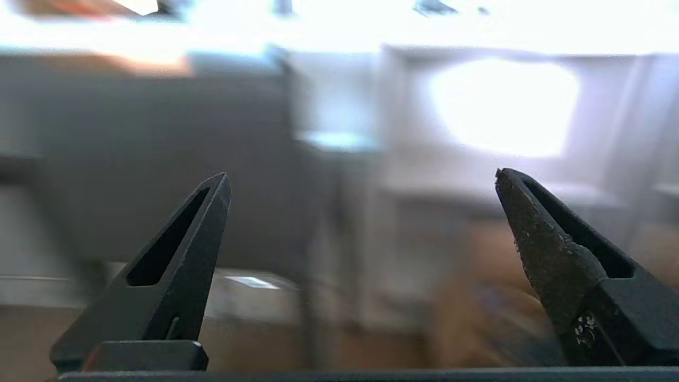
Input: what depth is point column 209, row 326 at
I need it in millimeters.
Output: 1040
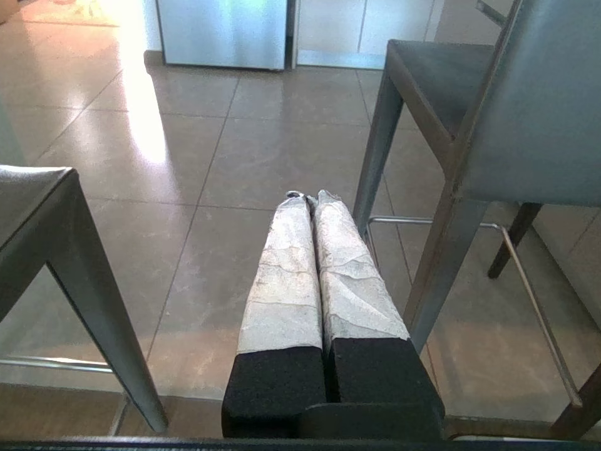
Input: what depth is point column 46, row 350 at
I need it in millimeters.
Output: 801
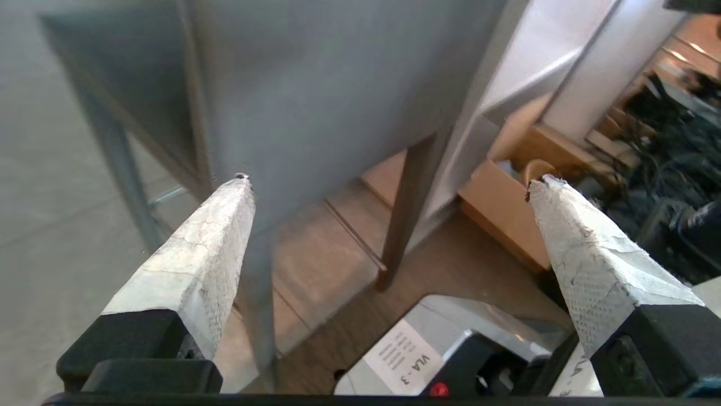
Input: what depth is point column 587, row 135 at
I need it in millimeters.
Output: 961
